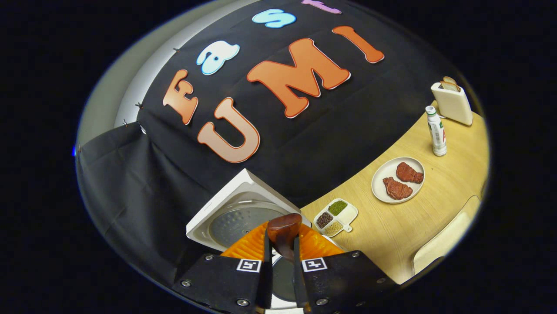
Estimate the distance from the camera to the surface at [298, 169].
64.8 centimetres
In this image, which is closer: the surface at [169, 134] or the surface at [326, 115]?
The surface at [326, 115]
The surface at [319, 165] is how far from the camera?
62.6 centimetres
